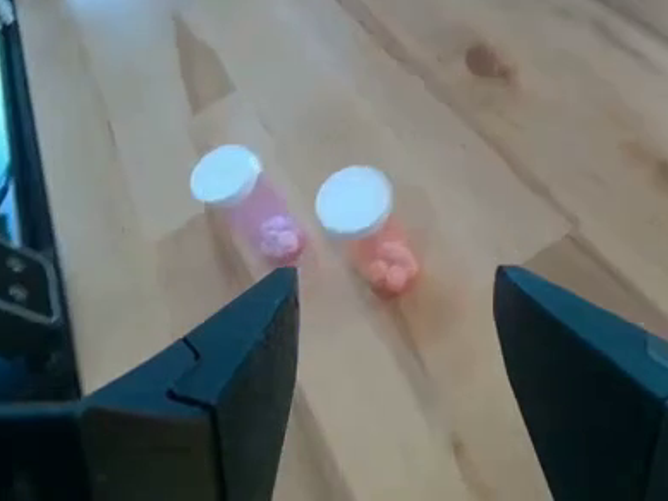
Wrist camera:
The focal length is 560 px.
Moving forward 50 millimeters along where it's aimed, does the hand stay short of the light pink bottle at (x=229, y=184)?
Yes.
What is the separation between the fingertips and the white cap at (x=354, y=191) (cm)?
8.7 centimeters.
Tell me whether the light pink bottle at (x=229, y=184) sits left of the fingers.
Yes.
